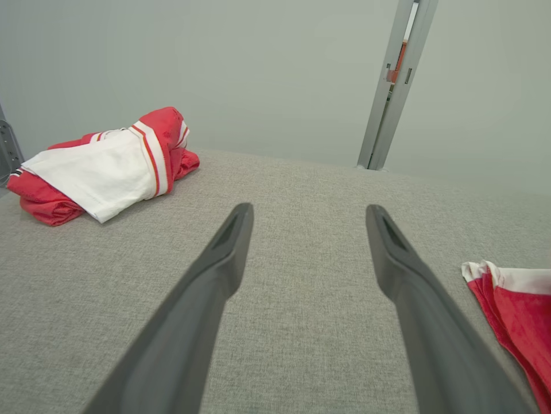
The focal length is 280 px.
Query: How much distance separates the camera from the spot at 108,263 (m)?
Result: 0.24 m
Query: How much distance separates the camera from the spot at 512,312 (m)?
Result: 0.20 m
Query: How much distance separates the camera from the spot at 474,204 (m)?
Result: 0.37 m
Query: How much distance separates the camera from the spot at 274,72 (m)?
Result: 0.64 m
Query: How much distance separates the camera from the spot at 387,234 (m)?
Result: 0.09 m
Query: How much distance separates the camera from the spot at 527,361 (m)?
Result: 0.18 m
